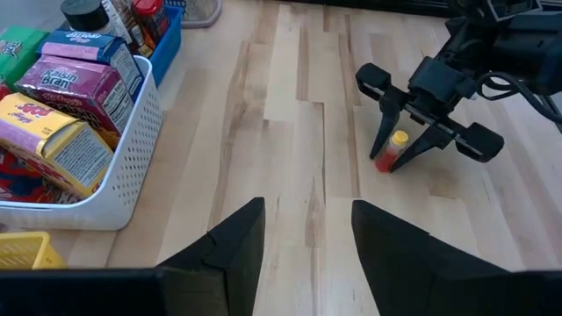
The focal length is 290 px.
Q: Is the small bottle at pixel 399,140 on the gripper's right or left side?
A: right
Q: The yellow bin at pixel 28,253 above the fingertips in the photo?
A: no
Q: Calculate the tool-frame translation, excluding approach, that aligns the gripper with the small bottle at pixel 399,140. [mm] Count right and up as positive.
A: (119, -33)
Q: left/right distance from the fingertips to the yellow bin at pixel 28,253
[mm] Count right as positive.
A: -244
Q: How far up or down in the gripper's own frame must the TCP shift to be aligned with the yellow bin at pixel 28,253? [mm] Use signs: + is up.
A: -113
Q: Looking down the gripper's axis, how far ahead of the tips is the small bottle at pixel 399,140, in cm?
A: 21.2
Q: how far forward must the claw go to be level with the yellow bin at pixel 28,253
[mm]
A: 116
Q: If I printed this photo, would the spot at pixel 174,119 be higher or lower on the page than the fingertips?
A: higher
